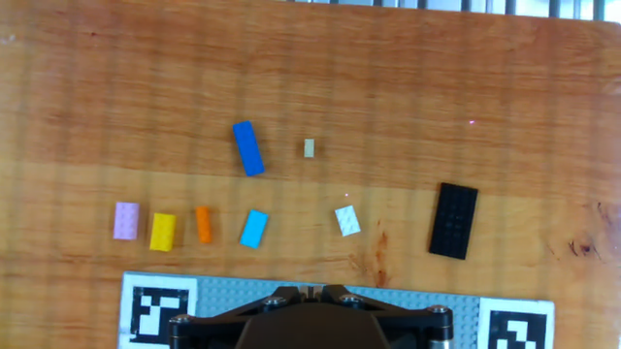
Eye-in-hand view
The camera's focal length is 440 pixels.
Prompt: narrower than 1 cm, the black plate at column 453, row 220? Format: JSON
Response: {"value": false}

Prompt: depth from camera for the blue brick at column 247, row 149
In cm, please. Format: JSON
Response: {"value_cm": 39.0}

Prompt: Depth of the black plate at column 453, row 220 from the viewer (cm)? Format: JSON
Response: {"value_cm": 39.1}

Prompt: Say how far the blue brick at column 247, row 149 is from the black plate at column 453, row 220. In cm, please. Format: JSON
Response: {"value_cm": 19.4}

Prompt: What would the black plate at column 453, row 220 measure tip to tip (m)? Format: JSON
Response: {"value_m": 0.064}

